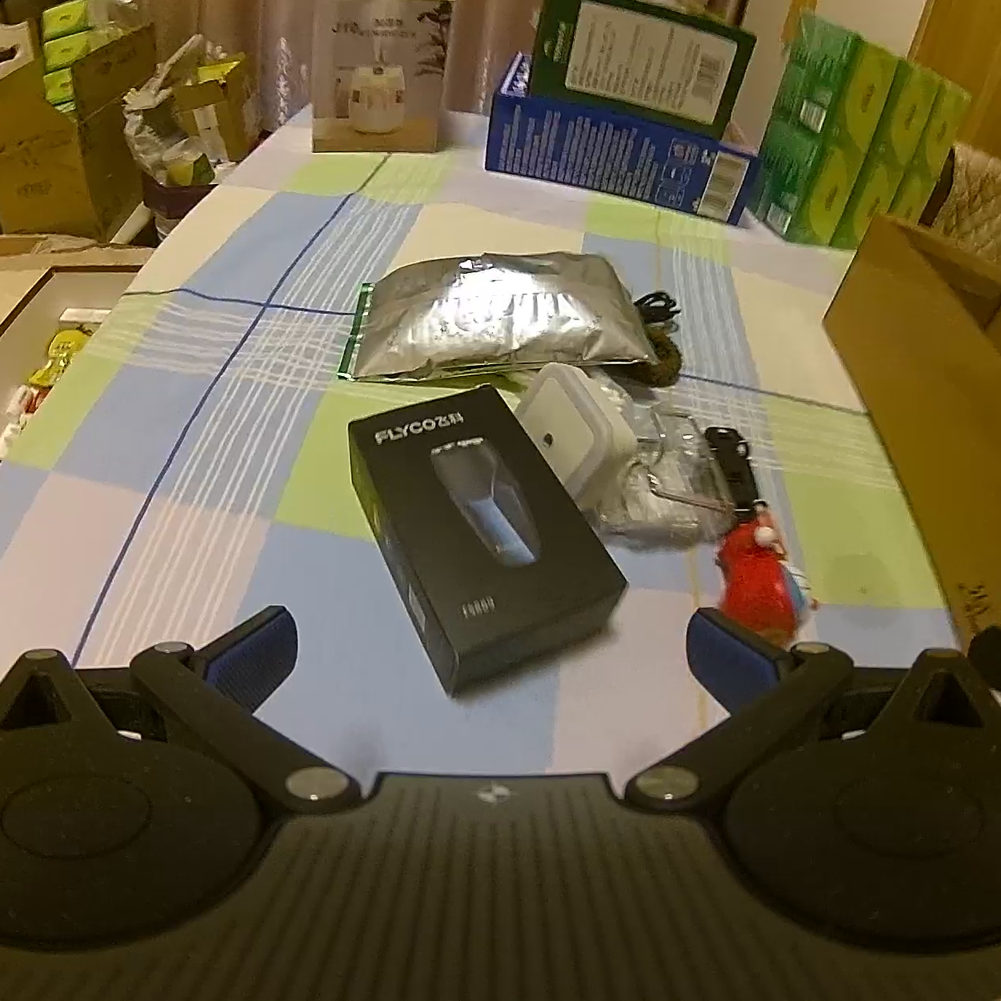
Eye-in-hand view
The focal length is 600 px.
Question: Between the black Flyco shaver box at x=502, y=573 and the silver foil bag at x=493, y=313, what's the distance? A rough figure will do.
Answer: around 0.18 meters

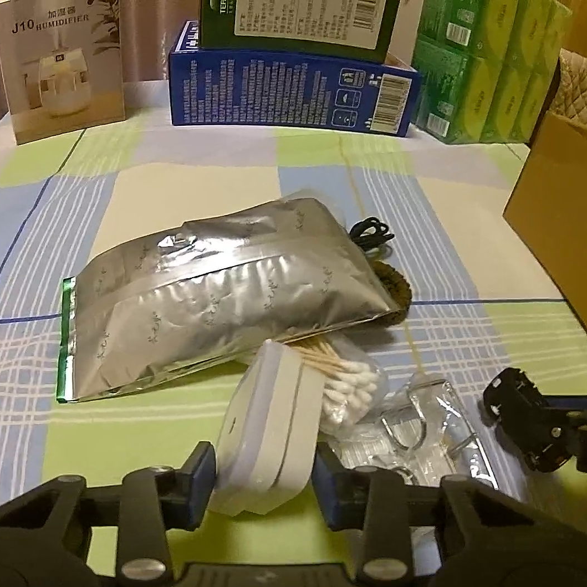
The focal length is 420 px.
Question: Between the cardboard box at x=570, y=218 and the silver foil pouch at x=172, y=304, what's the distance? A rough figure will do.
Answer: around 0.33 meters

